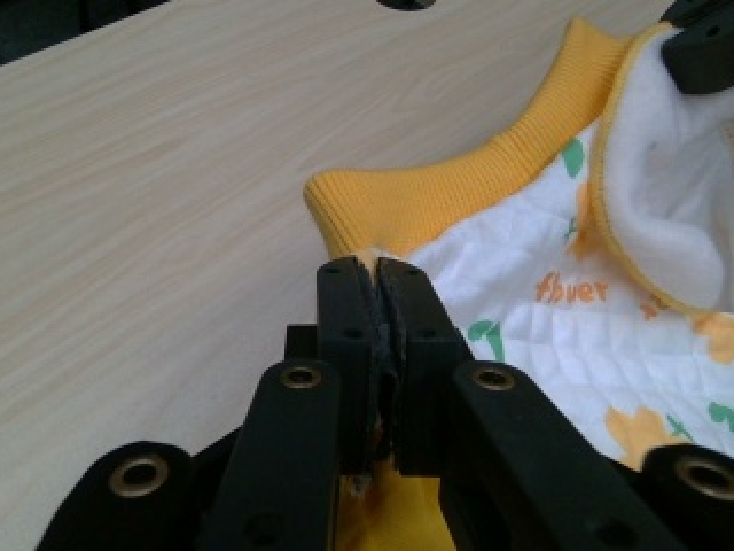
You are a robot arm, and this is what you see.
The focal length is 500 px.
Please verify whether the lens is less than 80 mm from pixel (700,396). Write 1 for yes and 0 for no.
0
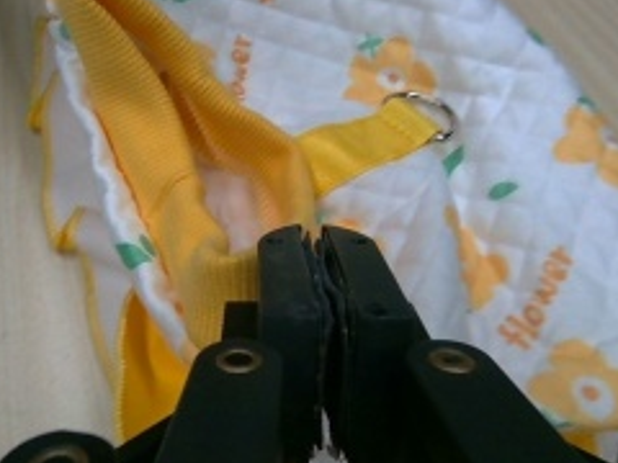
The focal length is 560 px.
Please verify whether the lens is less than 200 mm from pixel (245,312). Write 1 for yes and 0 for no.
1
